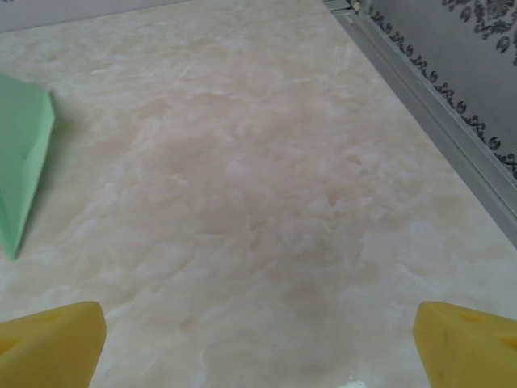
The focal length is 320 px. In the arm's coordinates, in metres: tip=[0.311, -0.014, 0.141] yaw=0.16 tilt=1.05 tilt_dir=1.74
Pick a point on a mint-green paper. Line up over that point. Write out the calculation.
Mint-green paper: pixel (26, 105)
Going straight down, the gripper lands at: (261, 368)
Offset right in the image ≈ -0.234 m
Offset up in the image ≈ 0.230 m
Image right, in the arm's axes = (cos(yaw), sin(yaw)) = (cos(0.16), sin(0.16)) = (0.987, 0.159)
Image up, in the arm's axes = (-sin(yaw), cos(yaw)) = (-0.159, 0.987)
Move = offset right * image right + offset up * image up = -0.234 * (0.987, 0.159) + 0.230 * (-0.159, 0.987) = (-0.268, 0.190) m
New position = tip + move = (0.311, -0.014) + (-0.268, 0.190) = (0.043, 0.176) m
Distance to move = sqrt((-0.268)^2 + 0.190^2) = 0.329 m
Lined up already (within 0.02 m)? 0.329 >= 0.02, so no
